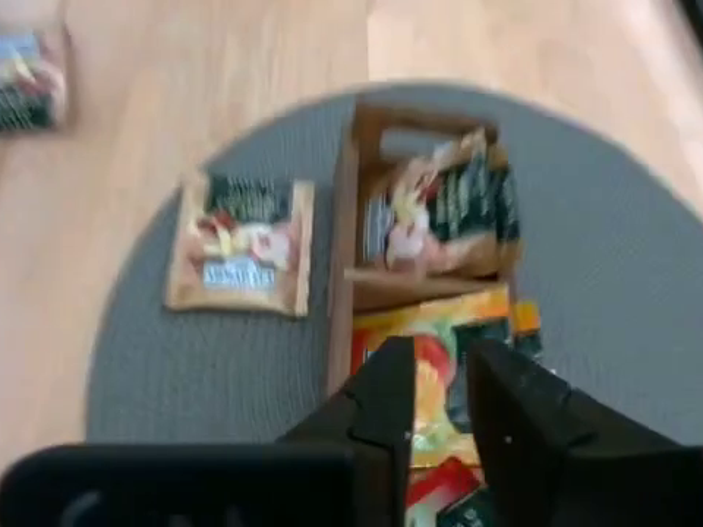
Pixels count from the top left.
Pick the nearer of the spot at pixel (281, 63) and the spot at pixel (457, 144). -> spot at pixel (457, 144)
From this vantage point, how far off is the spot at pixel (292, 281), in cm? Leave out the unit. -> 23.4
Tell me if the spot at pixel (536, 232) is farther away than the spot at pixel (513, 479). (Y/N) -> Y
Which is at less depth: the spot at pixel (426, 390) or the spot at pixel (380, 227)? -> spot at pixel (426, 390)
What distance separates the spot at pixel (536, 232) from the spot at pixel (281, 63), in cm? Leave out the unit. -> 19.2
